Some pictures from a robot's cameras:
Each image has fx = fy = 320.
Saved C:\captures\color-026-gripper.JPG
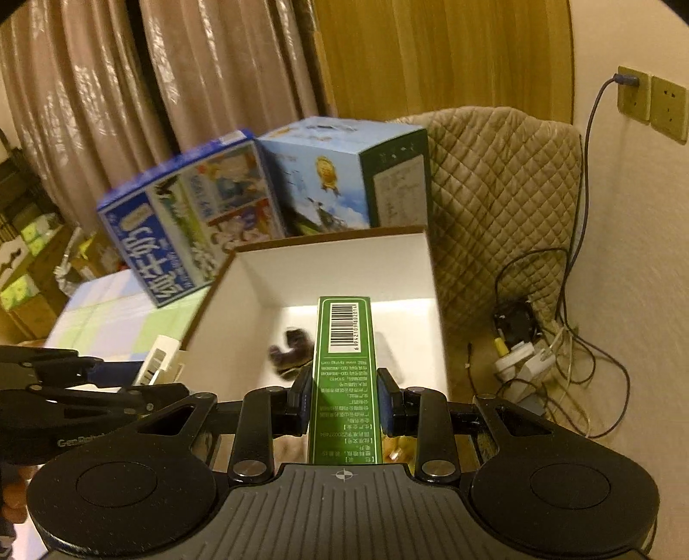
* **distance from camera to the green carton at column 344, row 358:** 13 centimetres
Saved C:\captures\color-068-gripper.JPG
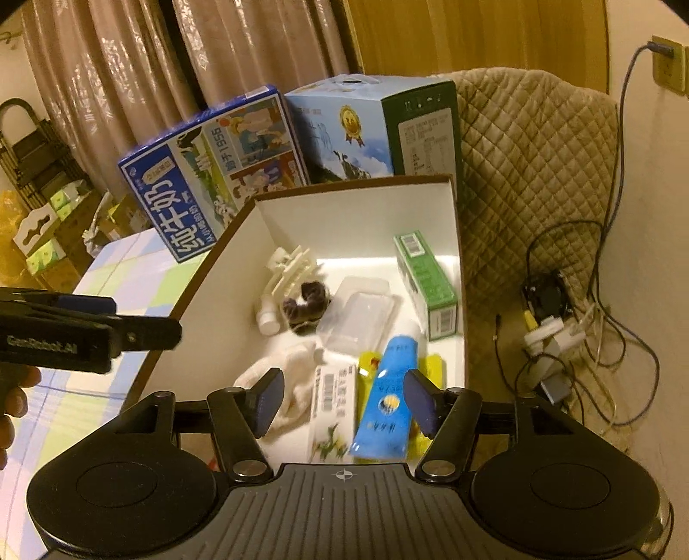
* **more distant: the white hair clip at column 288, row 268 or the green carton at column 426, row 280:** the white hair clip
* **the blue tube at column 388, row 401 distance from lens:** 26 centimetres
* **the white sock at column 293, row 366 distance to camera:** 29 centimetres
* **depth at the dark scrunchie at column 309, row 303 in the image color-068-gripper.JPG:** 36 centimetres
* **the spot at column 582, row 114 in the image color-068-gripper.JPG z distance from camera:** 39 centimetres
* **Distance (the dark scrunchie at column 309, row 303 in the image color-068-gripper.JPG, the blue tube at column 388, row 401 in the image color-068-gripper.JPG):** 14 centimetres
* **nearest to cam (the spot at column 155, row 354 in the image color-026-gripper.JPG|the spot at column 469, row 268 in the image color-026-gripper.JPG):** the spot at column 155, row 354 in the image color-026-gripper.JPG
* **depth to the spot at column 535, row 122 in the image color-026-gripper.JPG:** 46 centimetres
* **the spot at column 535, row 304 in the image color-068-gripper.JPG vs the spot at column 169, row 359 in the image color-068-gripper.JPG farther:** the spot at column 535, row 304 in the image color-068-gripper.JPG
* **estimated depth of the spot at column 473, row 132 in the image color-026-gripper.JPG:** 49 centimetres
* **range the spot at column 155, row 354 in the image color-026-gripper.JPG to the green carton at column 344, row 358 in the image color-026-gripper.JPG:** 17 centimetres
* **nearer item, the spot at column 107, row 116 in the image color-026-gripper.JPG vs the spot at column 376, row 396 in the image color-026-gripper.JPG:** the spot at column 376, row 396 in the image color-026-gripper.JPG
